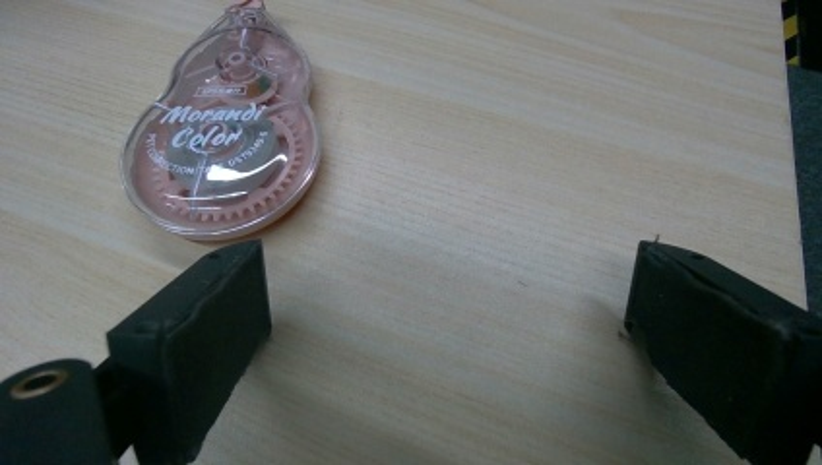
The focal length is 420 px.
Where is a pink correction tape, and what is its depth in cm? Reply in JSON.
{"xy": [221, 154], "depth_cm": 11.0}
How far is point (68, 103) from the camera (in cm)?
13.8
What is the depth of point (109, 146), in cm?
13.0
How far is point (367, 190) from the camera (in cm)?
12.2
